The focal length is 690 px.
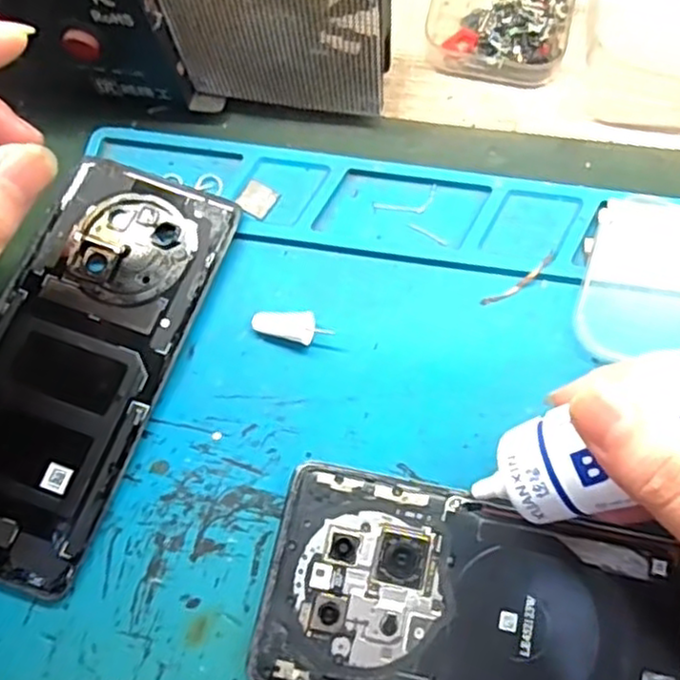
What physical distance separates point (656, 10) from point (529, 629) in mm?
261

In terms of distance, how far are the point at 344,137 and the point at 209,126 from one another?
2.30 inches

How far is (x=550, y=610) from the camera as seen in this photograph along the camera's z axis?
0.222m

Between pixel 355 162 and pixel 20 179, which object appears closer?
pixel 20 179

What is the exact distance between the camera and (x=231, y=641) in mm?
238

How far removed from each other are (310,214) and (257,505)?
0.376ft

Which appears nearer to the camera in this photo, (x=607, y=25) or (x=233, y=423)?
(x=233, y=423)

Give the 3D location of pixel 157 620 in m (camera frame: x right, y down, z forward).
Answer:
(-0.060, 0.094, 0.242)

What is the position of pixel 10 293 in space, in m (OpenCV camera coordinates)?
(-0.123, -0.018, 0.273)

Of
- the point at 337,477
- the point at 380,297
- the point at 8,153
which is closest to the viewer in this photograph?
the point at 8,153

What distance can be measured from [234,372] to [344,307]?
4.8 centimetres

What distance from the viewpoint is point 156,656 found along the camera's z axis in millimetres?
239

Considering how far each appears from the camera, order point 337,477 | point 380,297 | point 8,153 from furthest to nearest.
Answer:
point 380,297 > point 337,477 > point 8,153

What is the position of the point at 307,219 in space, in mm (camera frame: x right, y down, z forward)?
(-12, -49, 278)

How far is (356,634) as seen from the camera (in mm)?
227

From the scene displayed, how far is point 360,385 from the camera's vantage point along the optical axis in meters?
0.259

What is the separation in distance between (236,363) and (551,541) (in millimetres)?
130

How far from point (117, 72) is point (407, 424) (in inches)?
7.05

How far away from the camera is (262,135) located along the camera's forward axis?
0.298 metres

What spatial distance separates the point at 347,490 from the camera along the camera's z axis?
0.241m

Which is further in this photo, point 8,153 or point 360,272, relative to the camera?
point 360,272

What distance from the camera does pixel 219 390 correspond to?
10.38 inches

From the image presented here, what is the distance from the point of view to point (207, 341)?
26.9cm
